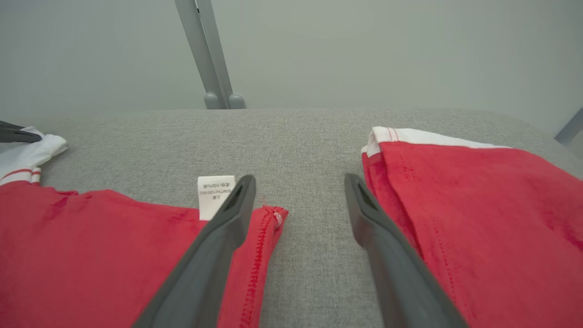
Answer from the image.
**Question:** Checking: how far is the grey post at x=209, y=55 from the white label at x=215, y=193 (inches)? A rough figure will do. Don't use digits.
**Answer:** nineteen inches

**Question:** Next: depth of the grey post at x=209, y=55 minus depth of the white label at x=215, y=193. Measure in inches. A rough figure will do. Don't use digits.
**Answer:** fourteen inches

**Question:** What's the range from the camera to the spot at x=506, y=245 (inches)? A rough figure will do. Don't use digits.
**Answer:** five inches

